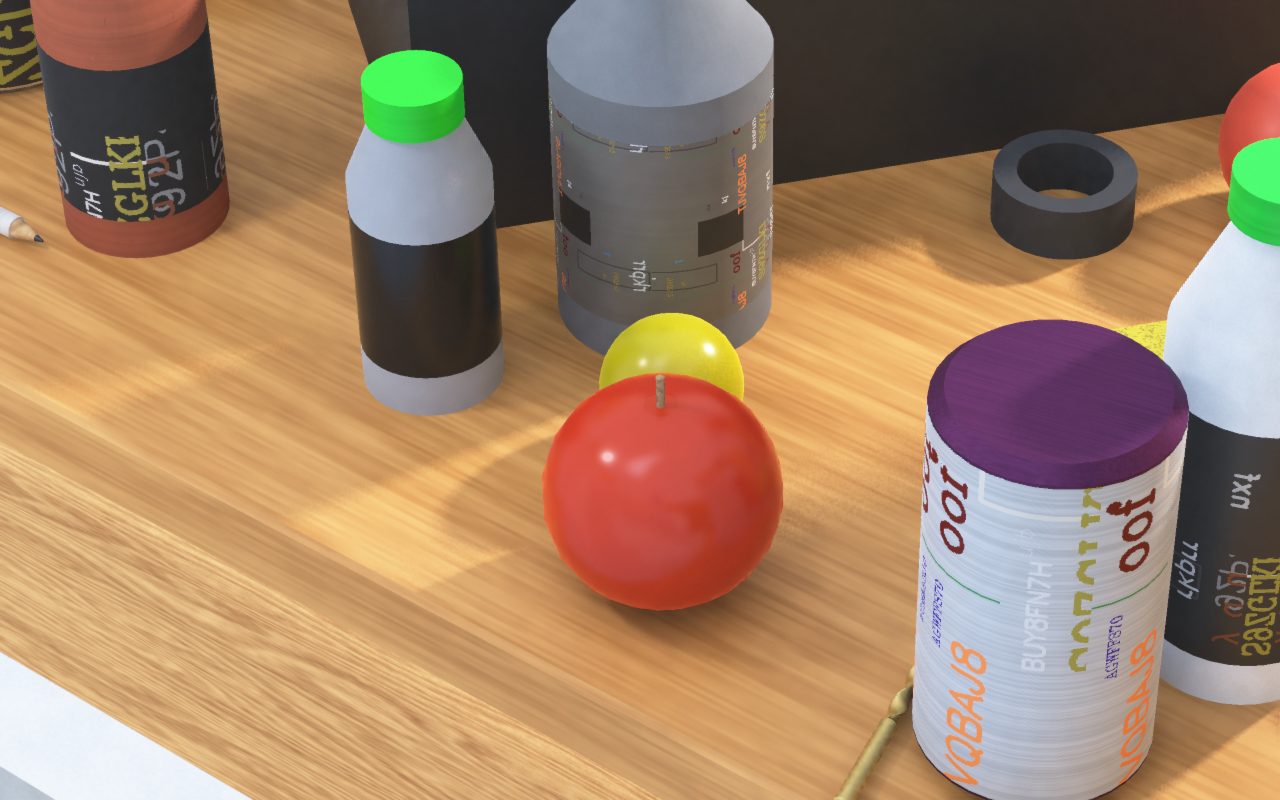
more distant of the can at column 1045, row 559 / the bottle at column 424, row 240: the bottle
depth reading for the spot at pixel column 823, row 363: 1.027 m
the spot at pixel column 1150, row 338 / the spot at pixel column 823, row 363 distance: 0.107 m
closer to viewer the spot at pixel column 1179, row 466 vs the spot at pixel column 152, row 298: the spot at pixel column 1179, row 466
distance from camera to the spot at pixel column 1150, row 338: 0.981 m
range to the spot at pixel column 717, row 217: 0.996 m
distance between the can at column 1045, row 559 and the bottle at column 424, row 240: 0.243 m
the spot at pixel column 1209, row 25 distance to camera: 1.105 m
